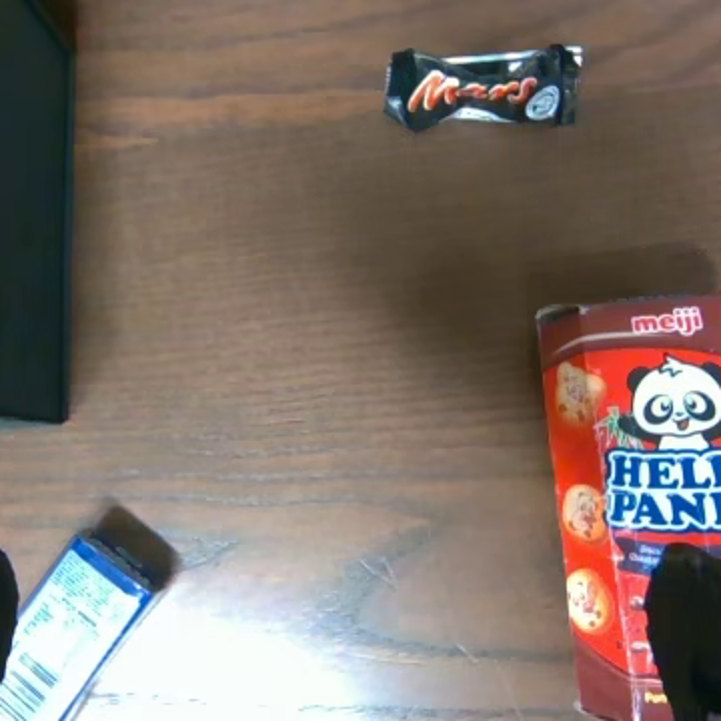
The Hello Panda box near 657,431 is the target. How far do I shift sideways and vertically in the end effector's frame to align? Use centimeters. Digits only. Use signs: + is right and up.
[+11.2, -4.3]
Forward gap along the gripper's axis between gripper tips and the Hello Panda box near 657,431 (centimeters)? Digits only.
11.9
